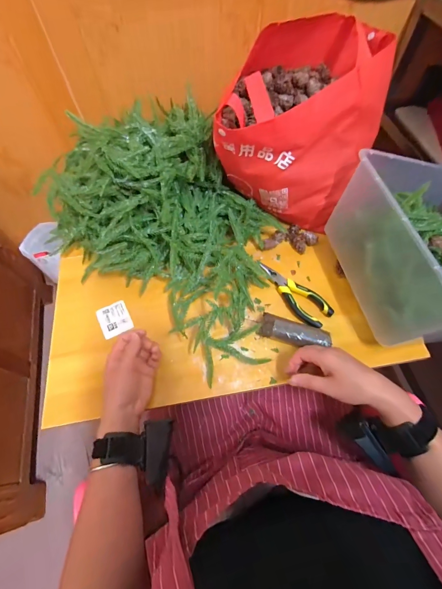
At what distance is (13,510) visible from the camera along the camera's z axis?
659 millimetres

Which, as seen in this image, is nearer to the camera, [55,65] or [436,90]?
[55,65]

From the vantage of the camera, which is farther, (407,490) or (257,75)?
(257,75)

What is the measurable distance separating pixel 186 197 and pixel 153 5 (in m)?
0.35

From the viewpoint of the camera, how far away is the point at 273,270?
52.2 centimetres

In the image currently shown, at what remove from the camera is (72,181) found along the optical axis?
50.5 centimetres

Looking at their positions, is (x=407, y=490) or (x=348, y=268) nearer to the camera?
(x=407, y=490)

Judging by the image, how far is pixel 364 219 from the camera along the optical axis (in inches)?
17.47

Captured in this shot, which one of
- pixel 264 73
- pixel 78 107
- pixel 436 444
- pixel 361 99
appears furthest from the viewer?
pixel 78 107

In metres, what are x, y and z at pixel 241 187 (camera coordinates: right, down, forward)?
(0.037, -0.193, 0.520)

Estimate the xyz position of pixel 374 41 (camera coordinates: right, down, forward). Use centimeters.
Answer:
(27.3, -44.9, 51.1)

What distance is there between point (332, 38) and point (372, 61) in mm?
199

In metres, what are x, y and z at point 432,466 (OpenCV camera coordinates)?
(0.231, 0.188, 0.314)

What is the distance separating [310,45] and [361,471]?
71.5 cm

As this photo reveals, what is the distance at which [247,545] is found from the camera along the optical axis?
30.0 centimetres

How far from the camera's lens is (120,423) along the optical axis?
14.55 inches

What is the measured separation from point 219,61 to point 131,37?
17.8 cm

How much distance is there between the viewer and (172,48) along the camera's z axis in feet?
1.84

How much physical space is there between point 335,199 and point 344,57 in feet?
1.02

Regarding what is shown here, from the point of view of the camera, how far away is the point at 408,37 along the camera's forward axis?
0.62 metres

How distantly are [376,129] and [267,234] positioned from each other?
26.4 centimetres

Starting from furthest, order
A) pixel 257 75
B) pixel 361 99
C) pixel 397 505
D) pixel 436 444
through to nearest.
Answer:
pixel 361 99
pixel 257 75
pixel 436 444
pixel 397 505

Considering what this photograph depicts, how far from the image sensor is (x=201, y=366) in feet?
1.47
